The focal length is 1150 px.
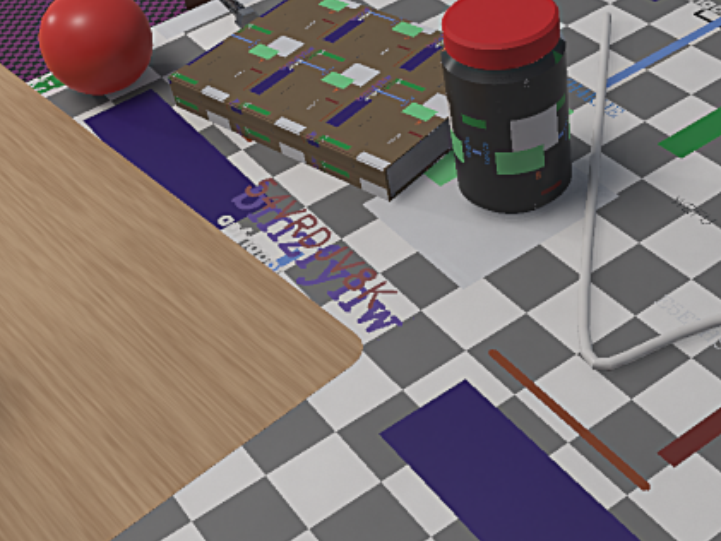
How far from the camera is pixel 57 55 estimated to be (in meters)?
0.742

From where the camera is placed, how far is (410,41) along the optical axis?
727mm

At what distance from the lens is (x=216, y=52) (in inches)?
29.70

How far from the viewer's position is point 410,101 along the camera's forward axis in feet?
2.224

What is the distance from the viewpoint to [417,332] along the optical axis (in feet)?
1.867

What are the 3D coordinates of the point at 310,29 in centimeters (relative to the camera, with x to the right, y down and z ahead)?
(-3.2, -15.7, 75.7)

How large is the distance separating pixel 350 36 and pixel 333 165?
11.7 cm

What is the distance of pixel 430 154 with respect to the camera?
2.180ft

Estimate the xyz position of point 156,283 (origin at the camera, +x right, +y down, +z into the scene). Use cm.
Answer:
(-11.0, 0.7, 62.9)

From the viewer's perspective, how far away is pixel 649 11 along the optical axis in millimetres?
752

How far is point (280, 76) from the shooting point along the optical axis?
72.1 cm

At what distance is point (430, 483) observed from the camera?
19.68 inches

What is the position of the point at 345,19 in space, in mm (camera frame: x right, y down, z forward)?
(-10, -164, 760)
